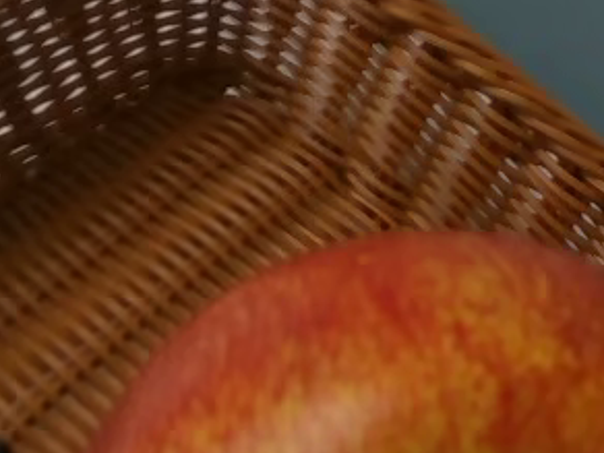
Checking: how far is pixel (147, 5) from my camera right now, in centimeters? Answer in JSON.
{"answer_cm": 39.1}
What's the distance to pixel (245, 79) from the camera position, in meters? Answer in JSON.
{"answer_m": 0.415}
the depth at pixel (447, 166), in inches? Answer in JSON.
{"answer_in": 15.1}
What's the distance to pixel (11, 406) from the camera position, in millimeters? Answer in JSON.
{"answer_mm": 359}
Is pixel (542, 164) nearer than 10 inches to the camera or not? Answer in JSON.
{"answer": false}
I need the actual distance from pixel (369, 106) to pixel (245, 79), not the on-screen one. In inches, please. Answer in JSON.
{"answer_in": 1.8}
